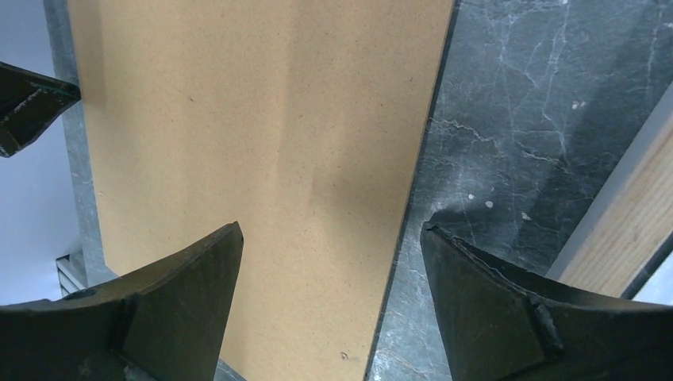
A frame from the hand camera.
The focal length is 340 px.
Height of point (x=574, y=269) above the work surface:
2 centimetres
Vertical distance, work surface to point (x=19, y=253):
3 centimetres
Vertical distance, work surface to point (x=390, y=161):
0 centimetres
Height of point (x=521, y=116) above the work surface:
0 centimetres
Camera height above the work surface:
14 centimetres
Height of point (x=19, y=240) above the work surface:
3 centimetres
